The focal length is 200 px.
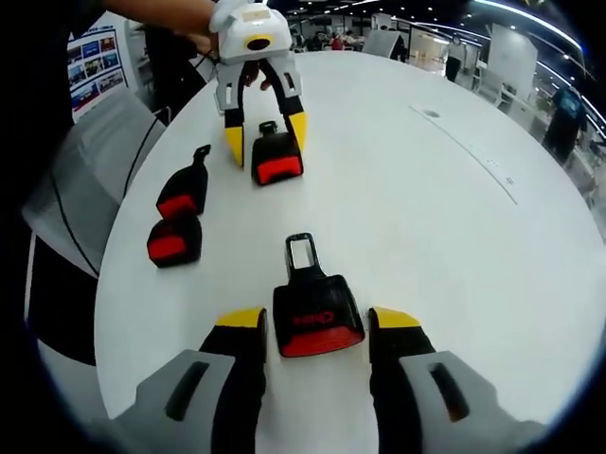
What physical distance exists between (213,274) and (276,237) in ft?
0.21

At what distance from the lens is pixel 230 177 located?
0.734 feet

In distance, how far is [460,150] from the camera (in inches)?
9.51

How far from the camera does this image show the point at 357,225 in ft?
0.55

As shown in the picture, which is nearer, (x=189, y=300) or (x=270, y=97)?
(x=189, y=300)

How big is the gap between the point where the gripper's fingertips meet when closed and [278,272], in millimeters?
43

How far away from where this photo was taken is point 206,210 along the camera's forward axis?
0.19m

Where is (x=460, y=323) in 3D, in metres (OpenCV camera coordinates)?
(0.115, 0.076, 0.106)

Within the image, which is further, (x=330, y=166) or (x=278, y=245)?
(x=330, y=166)

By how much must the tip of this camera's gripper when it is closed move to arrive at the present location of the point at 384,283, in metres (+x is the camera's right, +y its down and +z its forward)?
(0.051, -0.018, 0.010)

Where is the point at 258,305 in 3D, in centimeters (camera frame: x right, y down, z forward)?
(-3.6, 5.9, 13.2)

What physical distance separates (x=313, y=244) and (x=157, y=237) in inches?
5.30

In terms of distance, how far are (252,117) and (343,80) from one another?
1.113 ft

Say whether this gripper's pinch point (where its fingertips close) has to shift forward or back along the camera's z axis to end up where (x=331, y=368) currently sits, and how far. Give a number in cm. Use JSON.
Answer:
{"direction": "back", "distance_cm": 2.3}

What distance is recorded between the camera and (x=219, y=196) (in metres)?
0.20

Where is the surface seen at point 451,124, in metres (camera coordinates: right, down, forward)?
(0.298, -0.209, 0.306)

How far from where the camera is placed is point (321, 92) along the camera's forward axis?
0.41 m

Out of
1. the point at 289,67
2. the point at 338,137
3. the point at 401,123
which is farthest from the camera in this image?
the point at 401,123

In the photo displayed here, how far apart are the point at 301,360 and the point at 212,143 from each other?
32.9 centimetres

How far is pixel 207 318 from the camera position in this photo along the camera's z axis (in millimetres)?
126

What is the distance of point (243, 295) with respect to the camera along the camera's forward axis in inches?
5.40

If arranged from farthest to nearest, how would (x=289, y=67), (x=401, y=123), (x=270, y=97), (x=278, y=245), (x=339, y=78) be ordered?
(x=339, y=78) → (x=270, y=97) → (x=401, y=123) → (x=289, y=67) → (x=278, y=245)

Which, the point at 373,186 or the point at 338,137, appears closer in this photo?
the point at 373,186

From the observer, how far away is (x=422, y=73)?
2.138 ft

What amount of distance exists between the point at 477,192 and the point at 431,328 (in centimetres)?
18.5

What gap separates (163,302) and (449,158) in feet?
1.25

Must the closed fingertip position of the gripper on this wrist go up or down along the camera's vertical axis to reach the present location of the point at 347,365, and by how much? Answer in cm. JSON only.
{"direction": "down", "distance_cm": 2.9}
